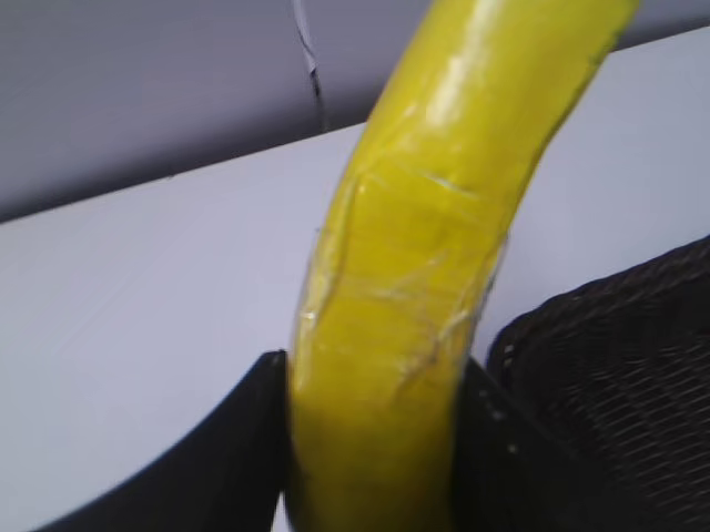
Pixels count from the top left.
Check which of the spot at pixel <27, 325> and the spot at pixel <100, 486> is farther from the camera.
the spot at pixel <27, 325>
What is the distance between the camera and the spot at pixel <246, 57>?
13.6 inches
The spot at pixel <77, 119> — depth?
14.0 inches
